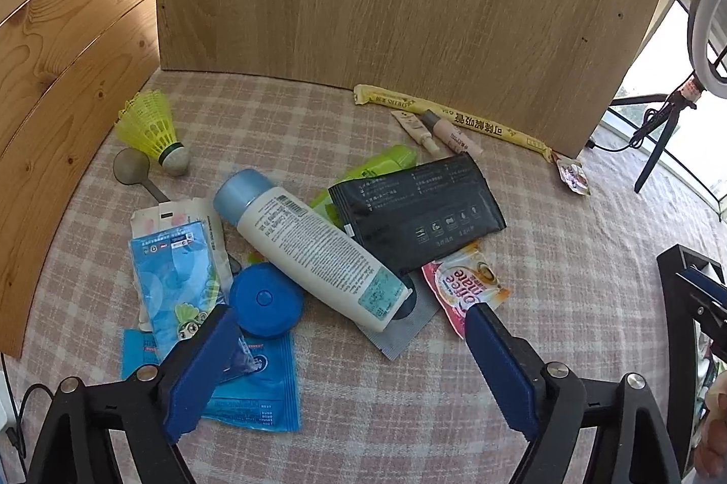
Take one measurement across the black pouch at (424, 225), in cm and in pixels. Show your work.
Physical span ≈ 7.3 cm
Opposite edges: (401, 170), (438, 257)
Span in pixels = √((438 − 401)² + (257 − 170)²) = 95 px
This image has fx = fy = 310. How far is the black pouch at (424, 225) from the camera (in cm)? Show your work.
Depth = focal length × physical span ÷ span in pixels = 310 × 7.3 ÷ 95 = 23.8 cm
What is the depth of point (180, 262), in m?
0.186
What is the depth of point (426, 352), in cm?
20.5
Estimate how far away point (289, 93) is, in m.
0.311
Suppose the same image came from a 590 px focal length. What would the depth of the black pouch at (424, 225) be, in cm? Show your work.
Depth = focal length × physical span ÷ span in pixels = 590 × 7.3 ÷ 95 = 45.3 cm
